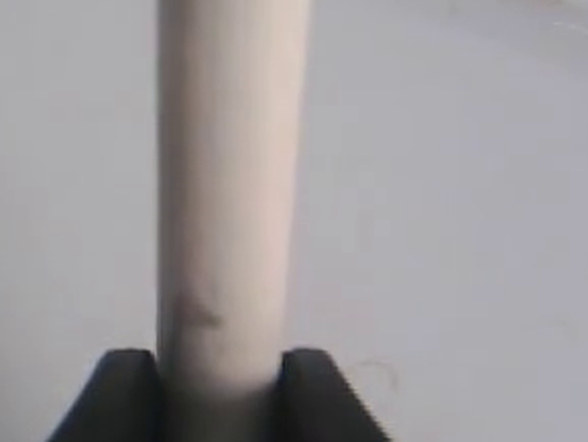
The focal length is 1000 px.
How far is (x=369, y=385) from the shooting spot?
0.196m

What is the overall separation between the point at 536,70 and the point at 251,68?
152 mm

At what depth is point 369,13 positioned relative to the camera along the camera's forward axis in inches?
8.94

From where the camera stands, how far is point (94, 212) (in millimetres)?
202

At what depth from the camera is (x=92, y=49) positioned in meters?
0.215

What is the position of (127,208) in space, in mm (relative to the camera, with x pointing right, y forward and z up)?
(-34, 203, 2)

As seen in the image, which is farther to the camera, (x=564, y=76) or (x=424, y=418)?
(x=564, y=76)

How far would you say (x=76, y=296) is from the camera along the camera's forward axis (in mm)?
195

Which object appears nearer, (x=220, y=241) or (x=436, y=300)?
(x=220, y=241)

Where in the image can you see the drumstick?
[232, 43]

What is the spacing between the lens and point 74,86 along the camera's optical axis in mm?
211

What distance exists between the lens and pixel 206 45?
3.39 inches

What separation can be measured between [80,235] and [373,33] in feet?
0.262

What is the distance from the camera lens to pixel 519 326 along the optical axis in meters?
0.204

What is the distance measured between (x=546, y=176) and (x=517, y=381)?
4.5 cm

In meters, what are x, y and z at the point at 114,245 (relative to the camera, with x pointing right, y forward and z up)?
(-0.036, 0.200, -0.005)
